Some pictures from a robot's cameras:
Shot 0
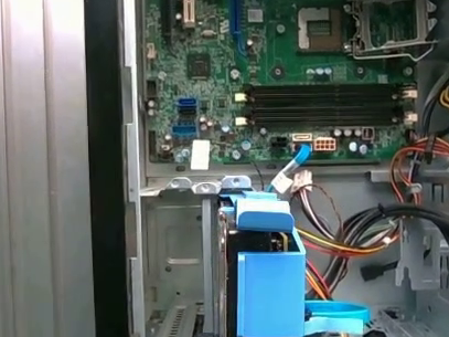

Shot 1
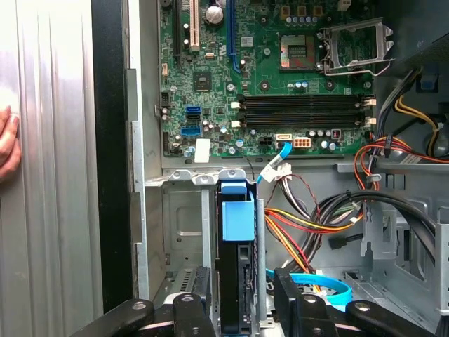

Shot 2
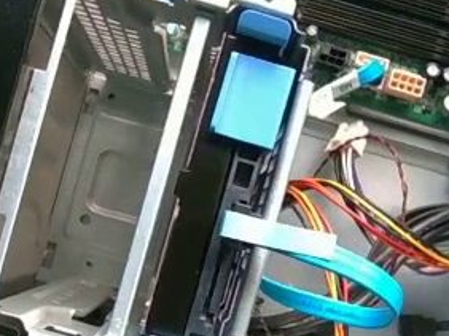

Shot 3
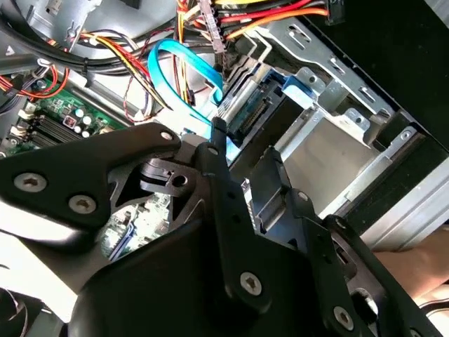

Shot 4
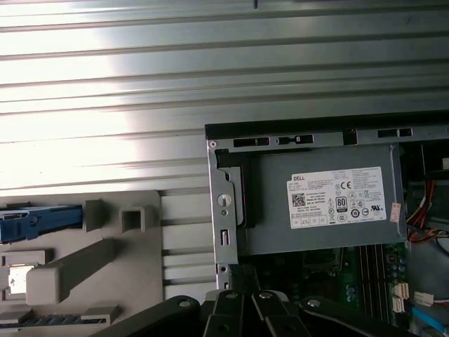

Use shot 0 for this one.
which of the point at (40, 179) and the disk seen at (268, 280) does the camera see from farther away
point at (40, 179)
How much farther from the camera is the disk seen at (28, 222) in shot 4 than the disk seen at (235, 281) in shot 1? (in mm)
44
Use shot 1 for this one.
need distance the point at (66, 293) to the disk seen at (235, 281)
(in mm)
275
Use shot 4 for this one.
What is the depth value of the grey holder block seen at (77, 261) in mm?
264
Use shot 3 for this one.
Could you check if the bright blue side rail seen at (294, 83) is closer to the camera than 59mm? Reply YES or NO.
NO
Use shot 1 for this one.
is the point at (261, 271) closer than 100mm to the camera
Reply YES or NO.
NO
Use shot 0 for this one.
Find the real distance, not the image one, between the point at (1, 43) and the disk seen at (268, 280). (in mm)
400
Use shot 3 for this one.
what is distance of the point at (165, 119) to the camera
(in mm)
296
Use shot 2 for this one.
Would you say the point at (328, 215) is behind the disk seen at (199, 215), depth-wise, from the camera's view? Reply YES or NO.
YES
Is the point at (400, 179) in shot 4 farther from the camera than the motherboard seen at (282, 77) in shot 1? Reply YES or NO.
NO
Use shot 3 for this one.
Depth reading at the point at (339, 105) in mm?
151
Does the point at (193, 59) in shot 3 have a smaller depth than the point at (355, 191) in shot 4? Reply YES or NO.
YES
